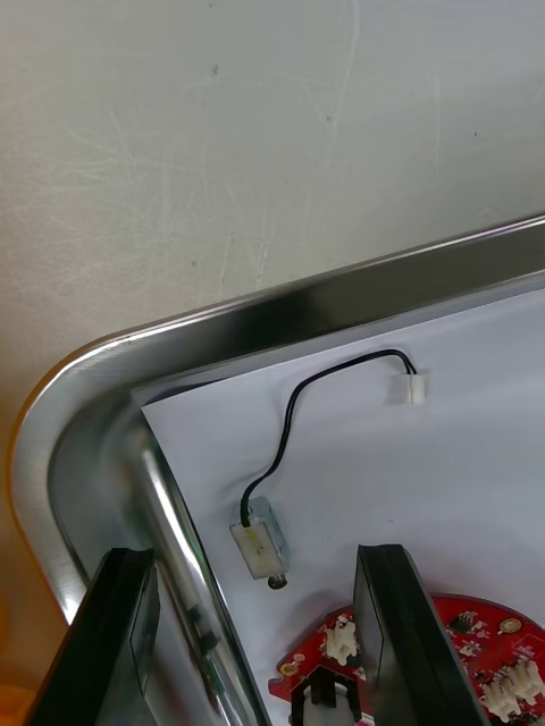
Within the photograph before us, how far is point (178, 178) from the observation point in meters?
0.111

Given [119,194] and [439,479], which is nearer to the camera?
[119,194]

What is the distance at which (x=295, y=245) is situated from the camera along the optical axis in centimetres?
11.6

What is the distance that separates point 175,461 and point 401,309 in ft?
0.254

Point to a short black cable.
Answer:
[291, 413]

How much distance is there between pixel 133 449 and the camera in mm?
124

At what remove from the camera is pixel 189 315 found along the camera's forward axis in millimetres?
91

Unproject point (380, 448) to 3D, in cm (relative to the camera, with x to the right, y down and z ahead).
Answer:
(3.5, 2.8, 13.0)

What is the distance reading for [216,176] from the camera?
0.365 ft

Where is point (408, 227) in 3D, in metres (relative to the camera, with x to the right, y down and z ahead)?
(0.038, -0.032, 0.115)

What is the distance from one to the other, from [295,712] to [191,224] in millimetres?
154

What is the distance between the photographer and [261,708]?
15.5 centimetres

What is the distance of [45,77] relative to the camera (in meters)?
0.105

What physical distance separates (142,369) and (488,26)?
0.113m

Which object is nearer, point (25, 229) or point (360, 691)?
point (25, 229)

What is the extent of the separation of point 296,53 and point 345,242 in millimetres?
46

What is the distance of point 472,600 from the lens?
0.415 ft

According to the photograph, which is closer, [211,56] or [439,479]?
[211,56]
